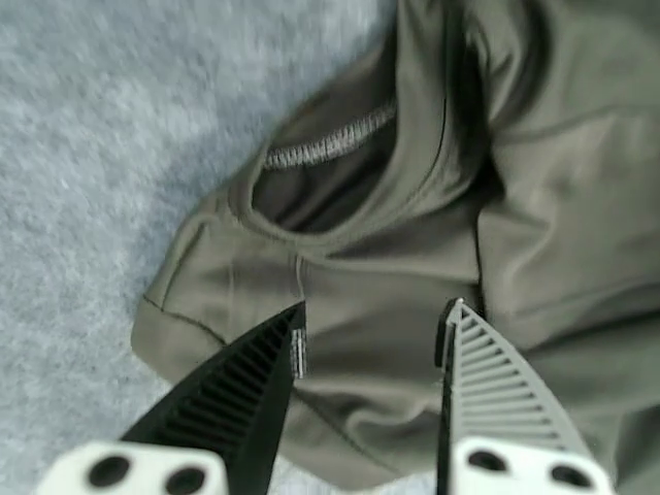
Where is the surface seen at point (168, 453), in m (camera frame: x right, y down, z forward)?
(-0.025, 0.032, 0.074)

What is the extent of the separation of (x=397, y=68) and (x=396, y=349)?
107 millimetres

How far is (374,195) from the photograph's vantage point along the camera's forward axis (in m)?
0.163

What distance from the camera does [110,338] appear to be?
0.202m

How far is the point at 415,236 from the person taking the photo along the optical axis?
0.176 meters

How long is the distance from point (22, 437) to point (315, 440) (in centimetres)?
14.1

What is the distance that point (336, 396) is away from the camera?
201mm

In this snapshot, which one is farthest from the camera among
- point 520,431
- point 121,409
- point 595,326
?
point 121,409

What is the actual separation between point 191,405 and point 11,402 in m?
0.178

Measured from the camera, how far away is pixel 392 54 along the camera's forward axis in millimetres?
160

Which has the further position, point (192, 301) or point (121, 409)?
point (121, 409)

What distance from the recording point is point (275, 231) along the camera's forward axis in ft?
0.554

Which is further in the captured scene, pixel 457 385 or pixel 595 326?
pixel 595 326

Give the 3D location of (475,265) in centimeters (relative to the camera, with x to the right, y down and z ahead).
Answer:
(5.6, 0.7, 17.8)

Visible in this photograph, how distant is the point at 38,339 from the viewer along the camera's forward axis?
0.202 m

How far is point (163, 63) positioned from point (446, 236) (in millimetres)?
119

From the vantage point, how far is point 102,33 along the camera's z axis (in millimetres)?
160

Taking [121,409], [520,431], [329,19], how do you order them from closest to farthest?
[520,431]
[329,19]
[121,409]

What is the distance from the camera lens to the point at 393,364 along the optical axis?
0.191 m

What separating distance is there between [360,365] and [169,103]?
125 millimetres

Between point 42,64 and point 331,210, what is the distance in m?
0.113

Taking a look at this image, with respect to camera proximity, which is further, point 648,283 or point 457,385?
point 648,283

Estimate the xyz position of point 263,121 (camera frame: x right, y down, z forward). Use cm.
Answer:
(-2.4, -4.6, 17.0)
